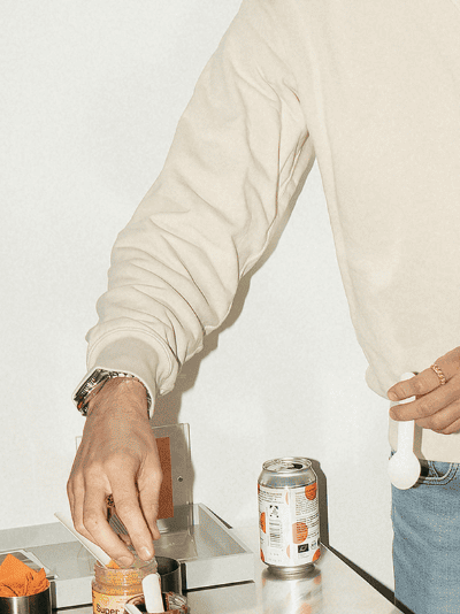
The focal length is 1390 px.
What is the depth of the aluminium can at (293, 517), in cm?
218.0
